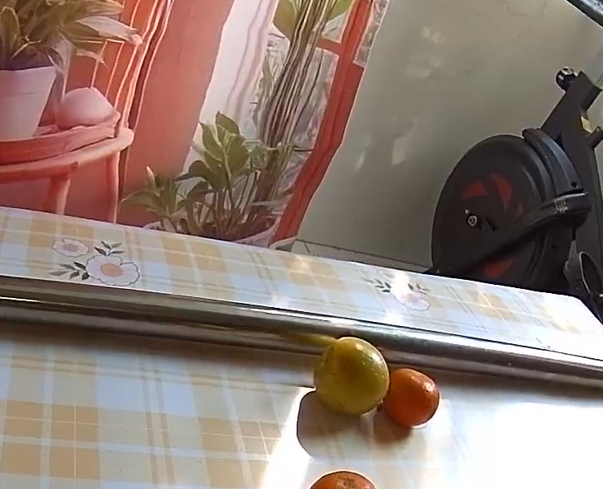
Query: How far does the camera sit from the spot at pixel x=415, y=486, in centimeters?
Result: 34.4 cm
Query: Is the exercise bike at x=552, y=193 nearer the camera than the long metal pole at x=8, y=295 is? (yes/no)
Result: no
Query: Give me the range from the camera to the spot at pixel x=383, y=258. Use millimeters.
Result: 1765 mm
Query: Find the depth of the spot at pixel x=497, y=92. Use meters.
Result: 1.608 m
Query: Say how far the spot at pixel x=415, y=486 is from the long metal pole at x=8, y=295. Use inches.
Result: 10.4 in
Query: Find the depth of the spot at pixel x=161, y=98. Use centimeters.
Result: 78.1 cm
